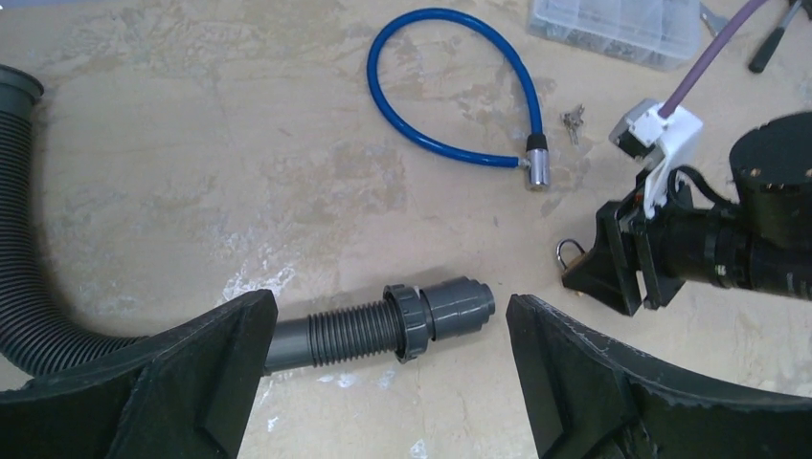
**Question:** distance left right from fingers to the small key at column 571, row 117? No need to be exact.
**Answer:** That's 19 centimetres right.

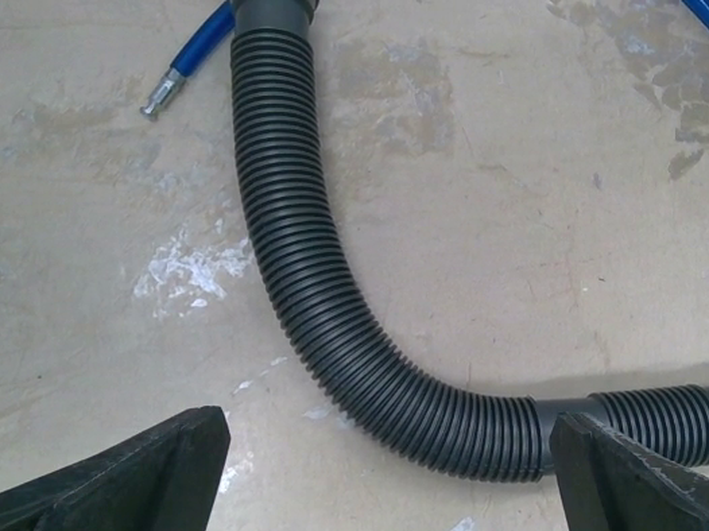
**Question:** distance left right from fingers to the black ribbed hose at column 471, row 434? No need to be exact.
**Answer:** That's 3 centimetres right.

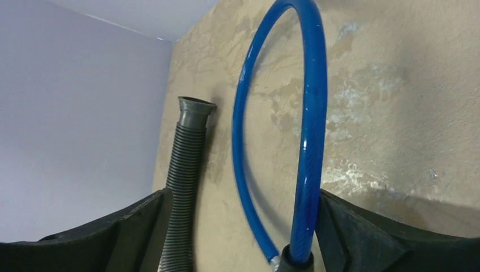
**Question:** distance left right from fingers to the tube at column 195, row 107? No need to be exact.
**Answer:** That's 6 centimetres left.

